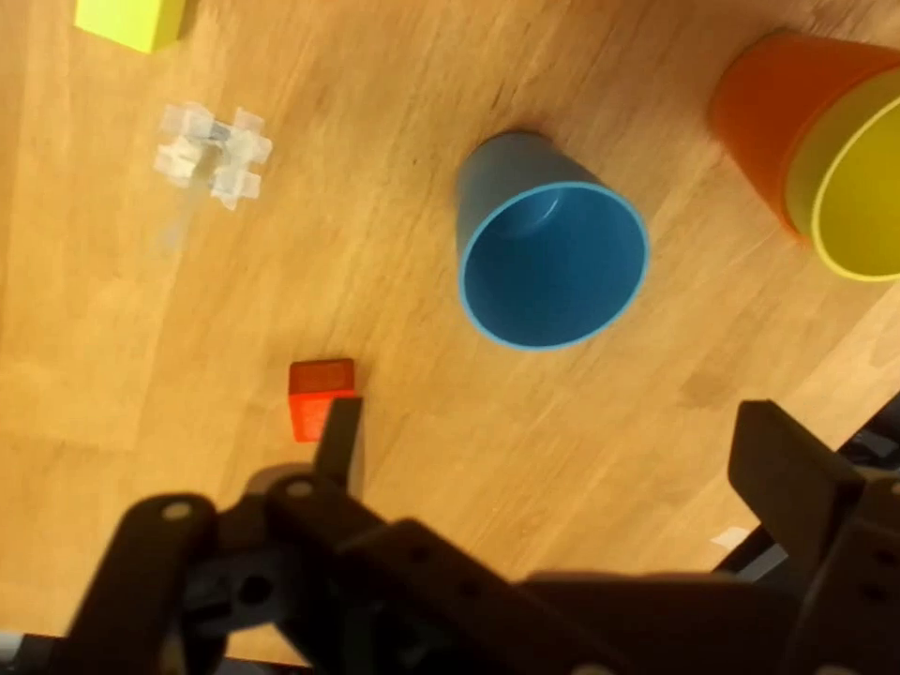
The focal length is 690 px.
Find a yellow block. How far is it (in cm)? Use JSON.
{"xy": [140, 29], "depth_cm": 25.7}
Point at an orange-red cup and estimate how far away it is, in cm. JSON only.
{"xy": [794, 71], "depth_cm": 26.9}
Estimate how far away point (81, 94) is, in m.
0.296
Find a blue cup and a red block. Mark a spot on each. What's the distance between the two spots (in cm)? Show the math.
Blue cup: pixel (548, 231), depth ≈ 34.3 cm
Red block: pixel (320, 381), depth ≈ 37.9 cm
Difference across the image ≈ 14.2 cm
Depth difference = 37.9 - 34.3 = 3.6 cm
Straight-line distance = sqrt(difference across the image^2 + depth difference^2) = sqrt(14.2^2 + 3.6^2) = 14.6 cm
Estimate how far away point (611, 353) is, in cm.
41.1
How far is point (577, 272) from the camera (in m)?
0.314
